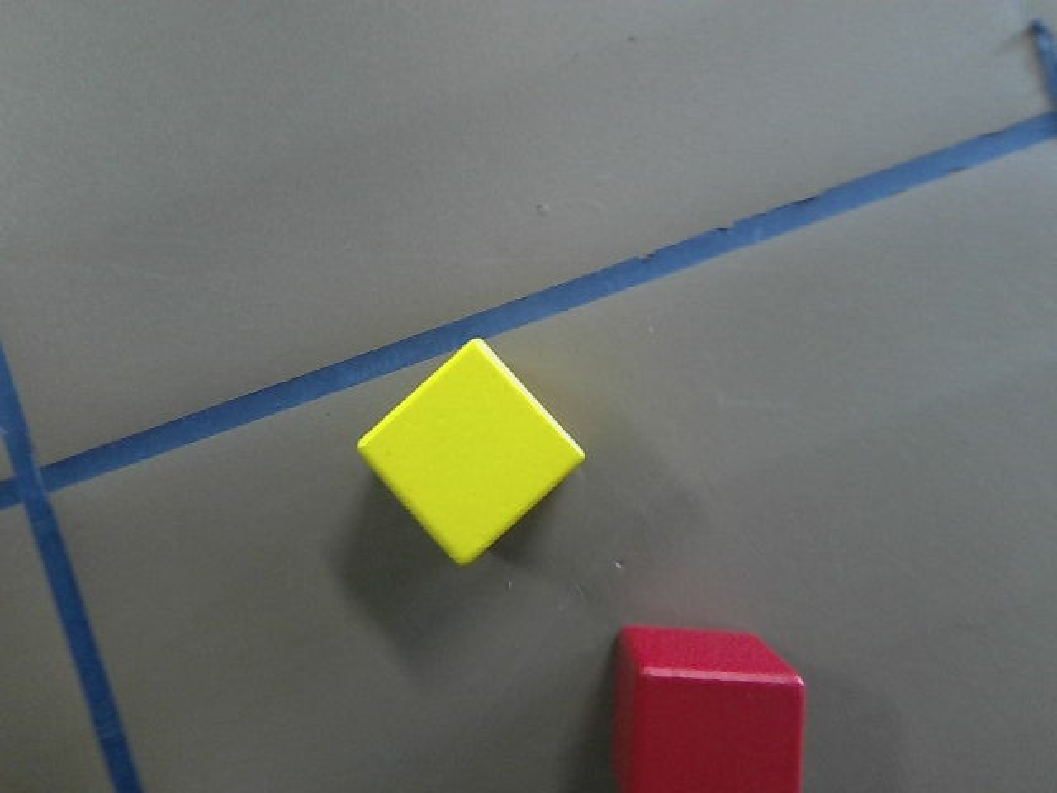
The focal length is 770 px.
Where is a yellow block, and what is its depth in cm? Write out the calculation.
Location: (468, 450)
Edges: (408, 507), (531, 395)
Apparent span = √((531 - 408)² + (507 - 395)²) = 166 px
Real span ≈ 4.9 cm
Depth = focal length × real span / apparent span = 770 × 4.9 / 166 = 22.7 cm
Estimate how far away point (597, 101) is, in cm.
27.9
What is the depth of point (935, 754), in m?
0.269
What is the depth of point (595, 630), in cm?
27.0
